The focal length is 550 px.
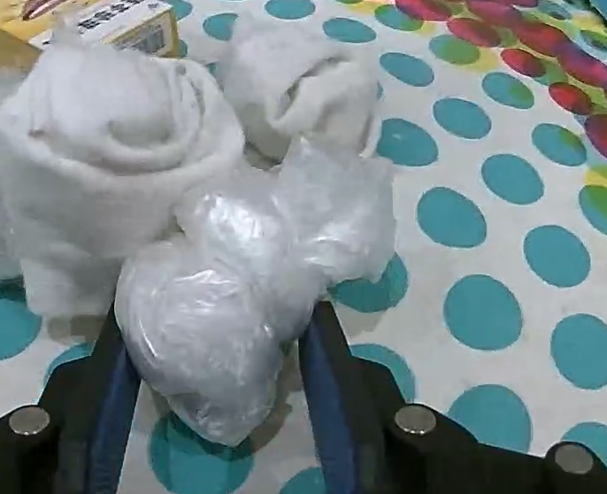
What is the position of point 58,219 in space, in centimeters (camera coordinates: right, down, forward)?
(-5.2, -0.5, 10.9)

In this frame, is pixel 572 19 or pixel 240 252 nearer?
pixel 240 252

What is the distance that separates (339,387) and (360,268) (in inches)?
1.31

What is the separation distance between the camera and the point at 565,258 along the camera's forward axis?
0.549 feet

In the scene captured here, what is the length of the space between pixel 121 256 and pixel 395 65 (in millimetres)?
159

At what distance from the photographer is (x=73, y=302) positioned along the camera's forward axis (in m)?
0.124

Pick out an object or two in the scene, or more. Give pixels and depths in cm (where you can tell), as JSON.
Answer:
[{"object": "yellow carton", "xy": [69, 19]}, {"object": "rolled white cloth", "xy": [108, 153], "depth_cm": 10.1}]

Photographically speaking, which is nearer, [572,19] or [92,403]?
[92,403]

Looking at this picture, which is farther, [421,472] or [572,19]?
[572,19]

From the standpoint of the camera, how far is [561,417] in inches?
5.29

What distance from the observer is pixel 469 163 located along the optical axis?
7.53 inches

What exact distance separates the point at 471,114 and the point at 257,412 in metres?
0.152

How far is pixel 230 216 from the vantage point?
105 mm

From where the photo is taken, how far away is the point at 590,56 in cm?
25.0

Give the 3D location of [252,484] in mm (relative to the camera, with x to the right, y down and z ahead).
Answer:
(-10, 56, 120)

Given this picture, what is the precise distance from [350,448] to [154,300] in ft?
0.151

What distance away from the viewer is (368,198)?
119 mm

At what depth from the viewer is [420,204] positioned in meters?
0.177
